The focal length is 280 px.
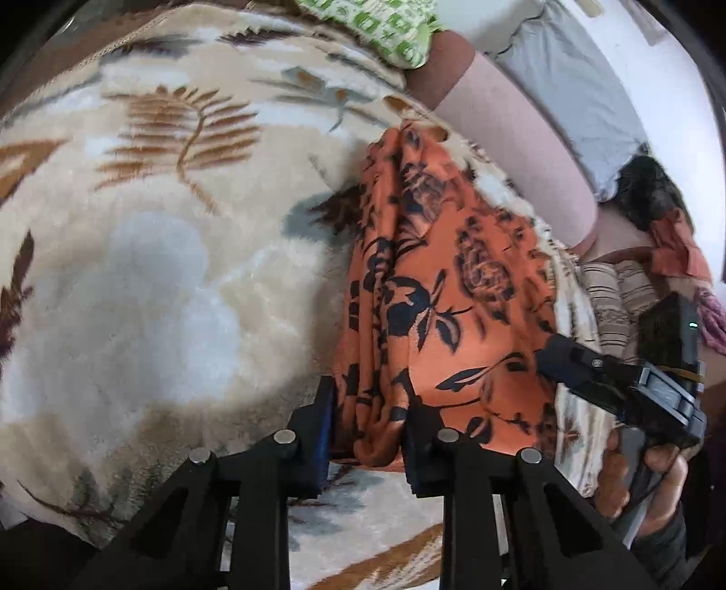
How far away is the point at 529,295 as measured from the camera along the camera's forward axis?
0.750 ft

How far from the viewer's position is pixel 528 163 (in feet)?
1.78

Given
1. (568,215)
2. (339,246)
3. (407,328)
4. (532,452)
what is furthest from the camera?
(568,215)

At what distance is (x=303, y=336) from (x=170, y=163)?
13.0cm

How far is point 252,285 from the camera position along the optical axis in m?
0.12

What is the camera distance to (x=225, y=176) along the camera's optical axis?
135 millimetres

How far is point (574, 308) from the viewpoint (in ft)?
1.62

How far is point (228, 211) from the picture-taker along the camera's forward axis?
0.13m

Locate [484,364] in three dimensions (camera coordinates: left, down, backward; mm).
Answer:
(-74, 32, -154)

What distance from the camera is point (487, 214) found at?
0.777 ft

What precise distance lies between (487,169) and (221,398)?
1.931 feet

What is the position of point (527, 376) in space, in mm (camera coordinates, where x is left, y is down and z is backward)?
(-127, 50, -183)

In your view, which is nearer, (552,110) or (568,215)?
(552,110)

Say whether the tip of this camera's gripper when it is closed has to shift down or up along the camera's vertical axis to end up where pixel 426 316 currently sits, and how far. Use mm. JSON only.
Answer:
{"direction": "up", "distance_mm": 33}

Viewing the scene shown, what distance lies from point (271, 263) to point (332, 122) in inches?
7.44

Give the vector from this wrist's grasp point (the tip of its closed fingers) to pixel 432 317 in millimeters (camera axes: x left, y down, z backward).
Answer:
(-35, -32, -3)

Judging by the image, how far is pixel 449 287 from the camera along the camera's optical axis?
0.491ft

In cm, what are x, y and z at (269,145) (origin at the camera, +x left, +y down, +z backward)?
(6.6, -11.9, -16.7)

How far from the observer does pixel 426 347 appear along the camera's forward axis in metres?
0.13

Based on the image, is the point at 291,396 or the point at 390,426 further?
the point at 291,396

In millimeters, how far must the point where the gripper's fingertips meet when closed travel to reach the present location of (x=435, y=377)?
37

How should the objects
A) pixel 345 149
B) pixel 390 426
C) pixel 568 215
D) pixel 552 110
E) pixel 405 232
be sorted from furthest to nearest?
pixel 568 215 → pixel 552 110 → pixel 345 149 → pixel 405 232 → pixel 390 426

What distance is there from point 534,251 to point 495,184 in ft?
0.87

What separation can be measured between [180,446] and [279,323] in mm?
72

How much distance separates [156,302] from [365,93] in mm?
385

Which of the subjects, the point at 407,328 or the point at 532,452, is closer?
the point at 532,452

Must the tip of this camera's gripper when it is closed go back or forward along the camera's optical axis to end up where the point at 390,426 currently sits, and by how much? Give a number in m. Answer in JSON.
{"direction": "back", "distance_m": 0.044}
